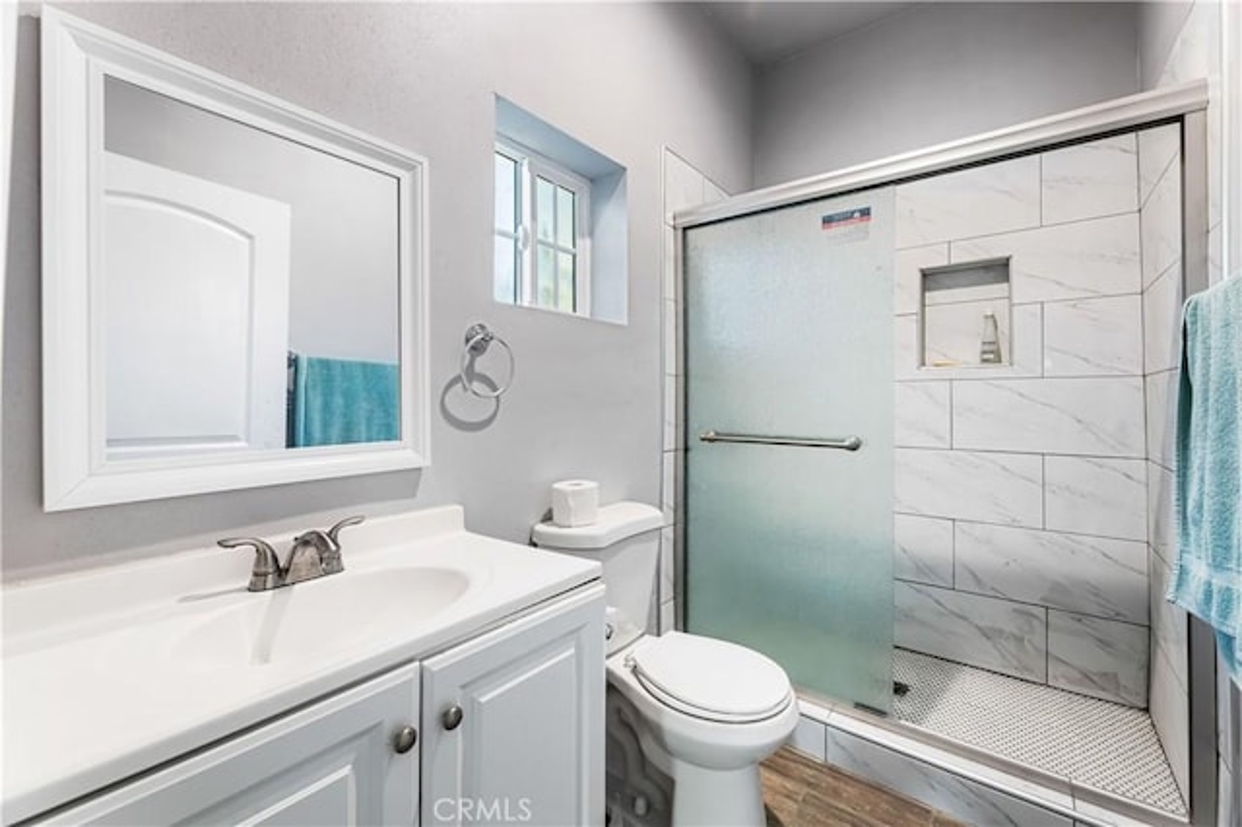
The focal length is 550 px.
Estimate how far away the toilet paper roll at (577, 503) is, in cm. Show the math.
Endpoints: (550, 503), (599, 503)
Real size ≈ 13.8 cm
Apparent size = 599 − 550 = 49 px
Depth = focal length × real size ÷ apparent size = 550 × 13.8 ÷ 49 = 154.9 cm
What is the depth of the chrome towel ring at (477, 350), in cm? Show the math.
Endpoints: (484, 323), (484, 399)
Real size ≈ 19.2 cm
Apparent size = 399 − 323 = 76 px
Depth = focal length × real size ÷ apparent size = 550 × 19.2 ÷ 76 = 138.9 cm
